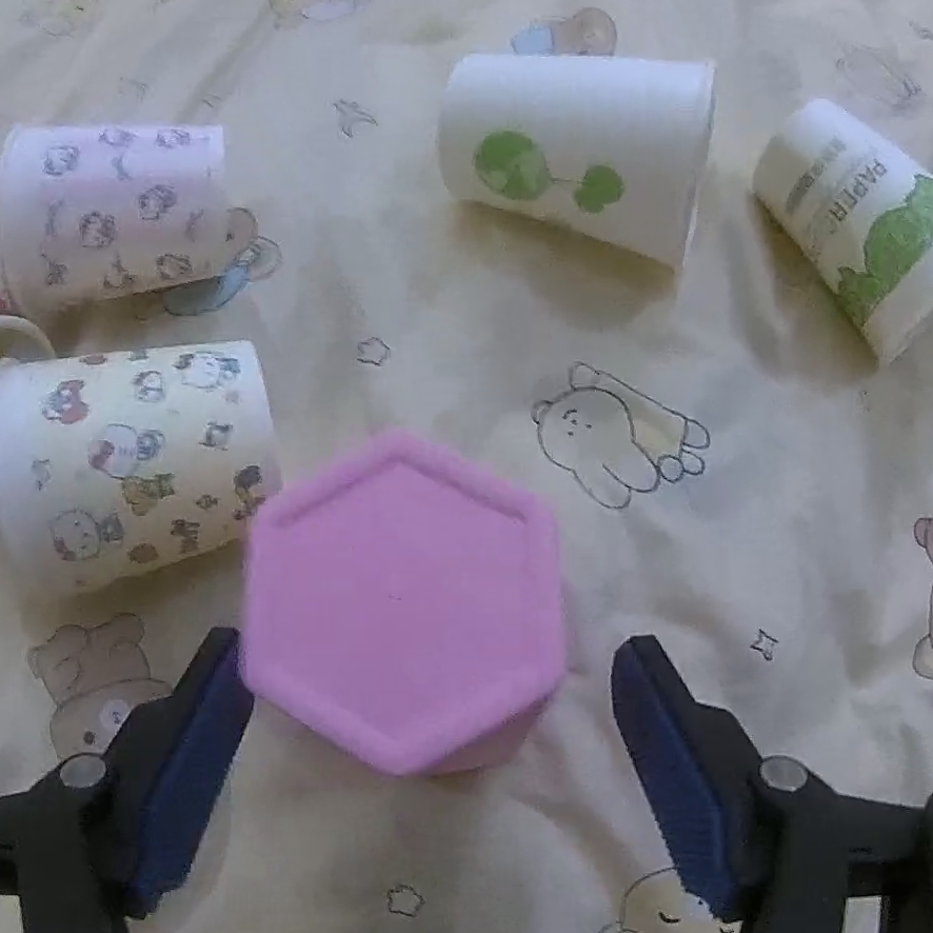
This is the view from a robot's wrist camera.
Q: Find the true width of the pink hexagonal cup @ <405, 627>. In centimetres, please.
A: 5.2 centimetres
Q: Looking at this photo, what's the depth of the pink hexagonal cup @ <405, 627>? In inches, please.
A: 3.6 inches
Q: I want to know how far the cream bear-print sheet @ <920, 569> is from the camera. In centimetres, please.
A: 17.4 centimetres
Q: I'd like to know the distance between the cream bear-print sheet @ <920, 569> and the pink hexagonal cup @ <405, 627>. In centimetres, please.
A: 19.0 centimetres
